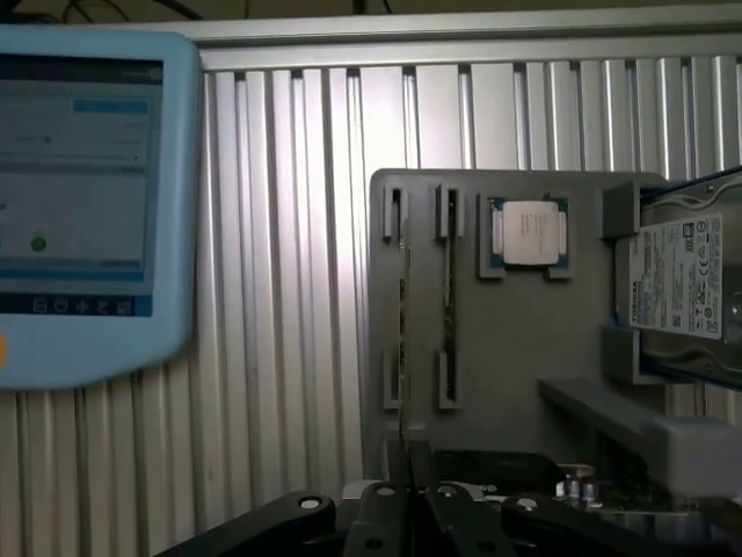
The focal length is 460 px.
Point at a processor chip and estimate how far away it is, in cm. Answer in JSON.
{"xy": [526, 232], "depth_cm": 30.1}
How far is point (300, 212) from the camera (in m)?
0.32
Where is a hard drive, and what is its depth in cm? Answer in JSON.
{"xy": [685, 290], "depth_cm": 24.0}
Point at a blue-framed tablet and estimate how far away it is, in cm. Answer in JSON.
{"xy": [80, 208], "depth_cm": 28.6}
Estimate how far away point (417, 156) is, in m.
0.32
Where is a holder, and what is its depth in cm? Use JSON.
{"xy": [509, 335], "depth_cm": 31.3}
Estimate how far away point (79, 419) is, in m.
0.32
